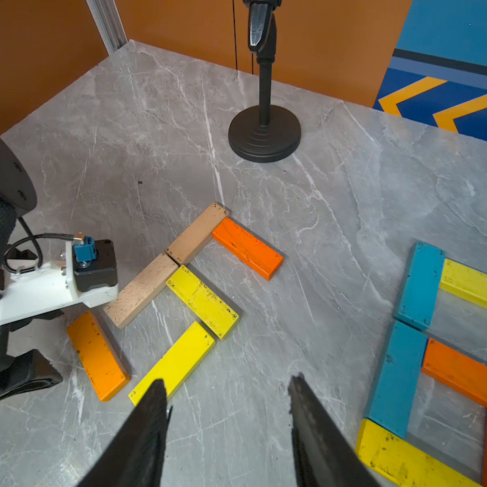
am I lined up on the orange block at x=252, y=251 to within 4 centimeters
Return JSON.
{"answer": false}
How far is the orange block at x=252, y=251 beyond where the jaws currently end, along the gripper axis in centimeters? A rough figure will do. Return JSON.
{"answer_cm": 22}
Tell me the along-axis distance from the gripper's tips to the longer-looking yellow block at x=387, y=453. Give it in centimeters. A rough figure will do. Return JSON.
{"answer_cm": 6}
